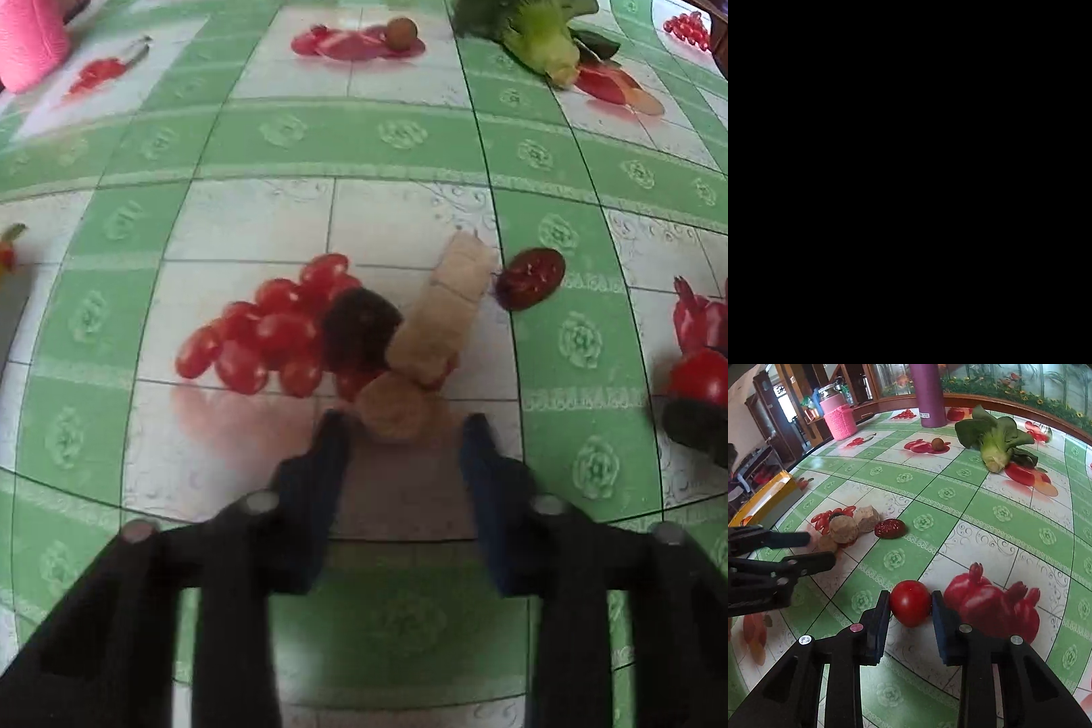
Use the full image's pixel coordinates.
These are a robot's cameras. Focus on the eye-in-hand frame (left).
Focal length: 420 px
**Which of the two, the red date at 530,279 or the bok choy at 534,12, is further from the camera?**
The bok choy

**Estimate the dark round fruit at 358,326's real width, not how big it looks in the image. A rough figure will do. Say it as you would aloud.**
Twenty-one millimetres

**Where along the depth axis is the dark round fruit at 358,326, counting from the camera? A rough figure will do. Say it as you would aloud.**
One hundred twenty-two millimetres

